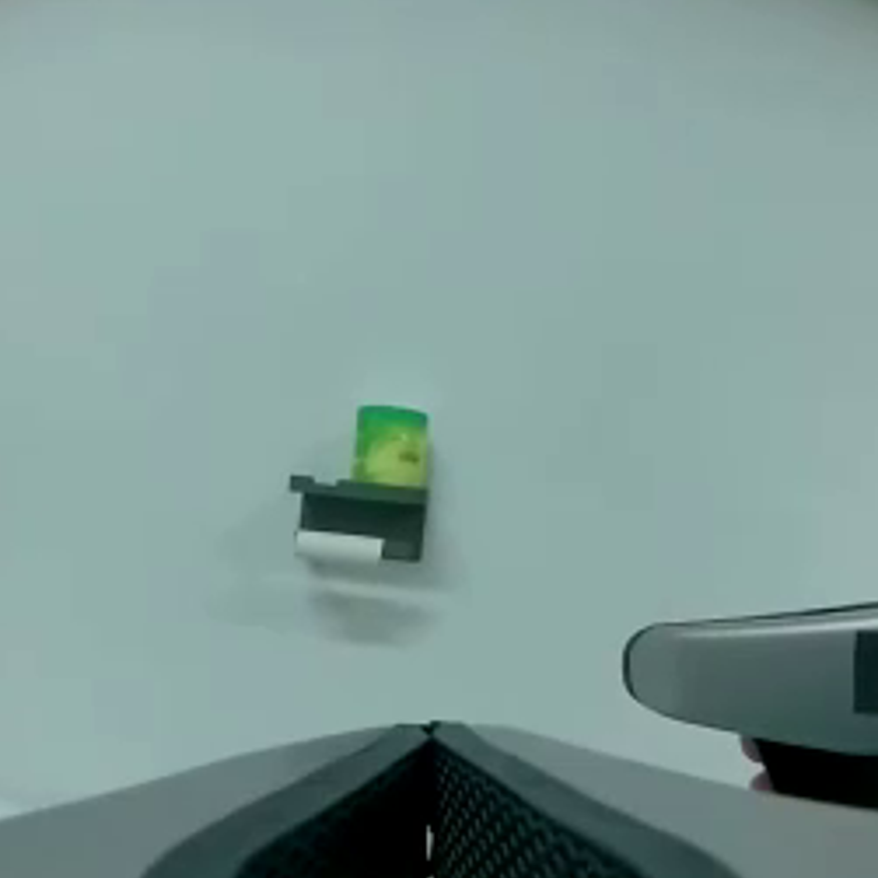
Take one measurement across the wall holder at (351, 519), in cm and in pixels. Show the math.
Actual span: about 16.7 cm
Opposite edges: (302, 519), (424, 528)
Span in the image = sqrt((424 - 302)^2 + (528 - 519)^2) = 122 px
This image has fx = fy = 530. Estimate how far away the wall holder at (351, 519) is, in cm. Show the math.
Distance = focal length * actual span / span in the image = 530 * 16.7 / 122 = 72.5 cm
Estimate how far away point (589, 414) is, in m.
0.724
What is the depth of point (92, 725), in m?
0.672
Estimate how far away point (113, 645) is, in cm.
68.5
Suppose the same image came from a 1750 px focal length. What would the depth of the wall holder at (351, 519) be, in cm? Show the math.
Distance = focal length * actual span / span in the image = 1750 * 16.7 / 122 = 239.5 cm
